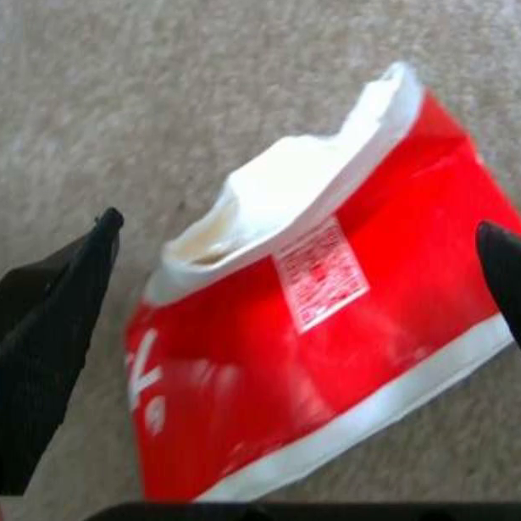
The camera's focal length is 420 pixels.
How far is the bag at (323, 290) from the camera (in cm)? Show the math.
Real size ~ 14.8 cm
Opposite edges: (133, 416), (491, 179)
Size in pixels = sqrt((491 - 133)**2 + (416 - 179)**2) = 429 px
Depth = focal length * real size / size in pixels = 420 * 14.8 / 429 = 14.5 cm
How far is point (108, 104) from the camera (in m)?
0.225
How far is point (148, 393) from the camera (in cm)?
15.2
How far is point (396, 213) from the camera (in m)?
0.153
